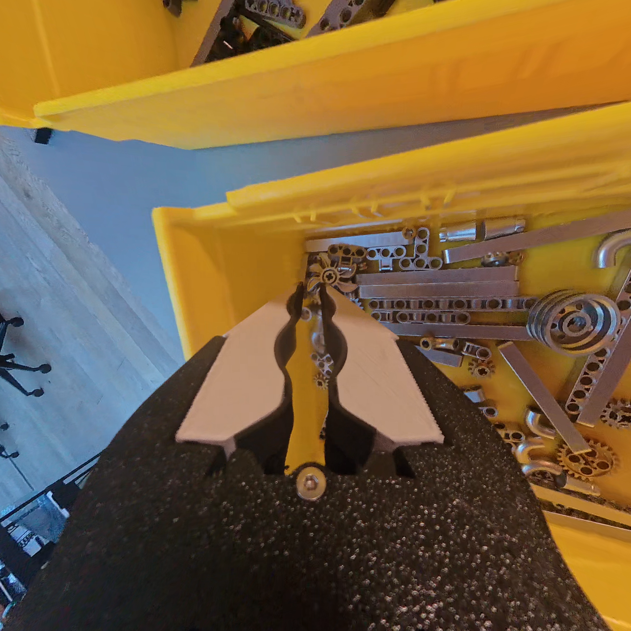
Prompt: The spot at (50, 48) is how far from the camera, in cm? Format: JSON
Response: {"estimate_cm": 12.9}

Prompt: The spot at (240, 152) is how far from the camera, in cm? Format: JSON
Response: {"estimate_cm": 18.3}

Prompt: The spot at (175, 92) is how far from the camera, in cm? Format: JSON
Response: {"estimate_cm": 8.4}

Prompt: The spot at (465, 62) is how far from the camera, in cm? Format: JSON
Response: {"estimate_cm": 7.3}

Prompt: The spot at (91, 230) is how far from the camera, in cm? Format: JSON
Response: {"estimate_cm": 26.9}

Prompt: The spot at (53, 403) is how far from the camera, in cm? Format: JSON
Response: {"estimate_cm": 216.9}

